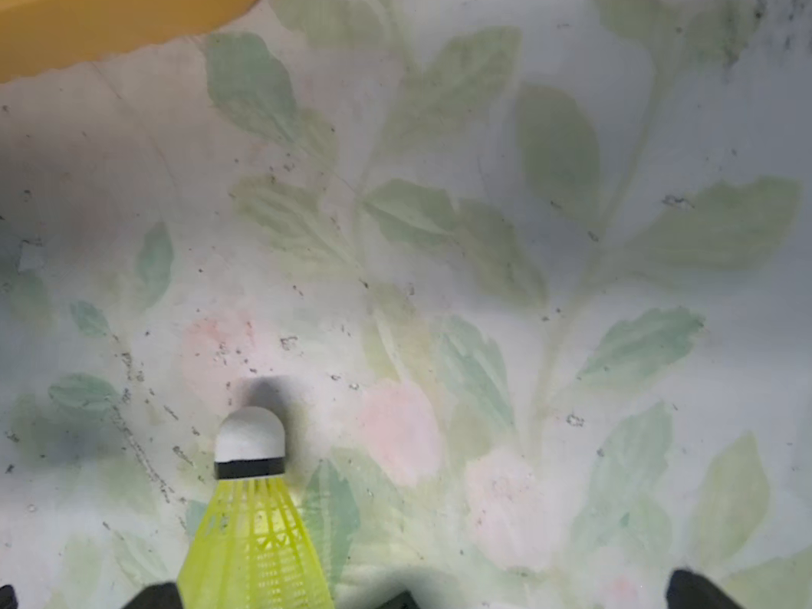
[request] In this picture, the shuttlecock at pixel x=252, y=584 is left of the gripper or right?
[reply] left
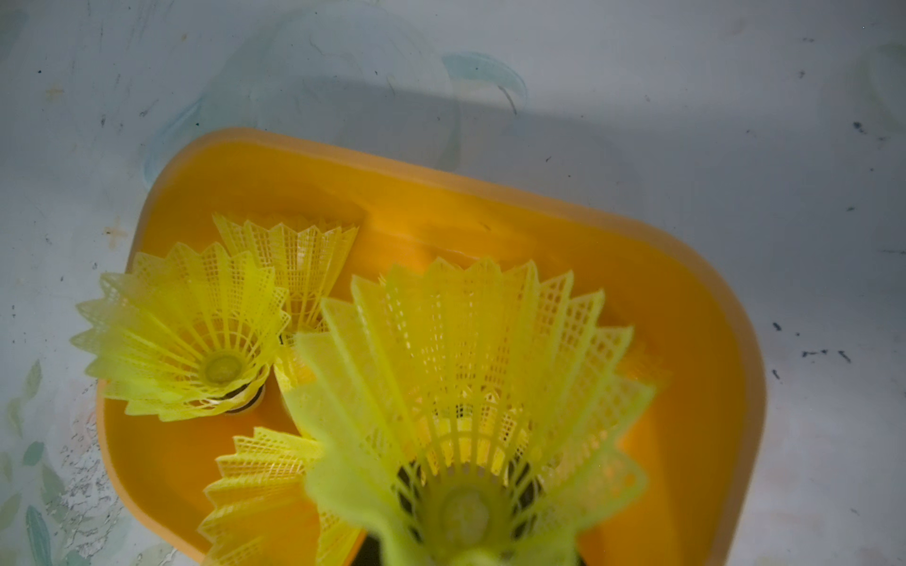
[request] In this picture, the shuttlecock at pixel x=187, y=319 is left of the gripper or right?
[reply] left
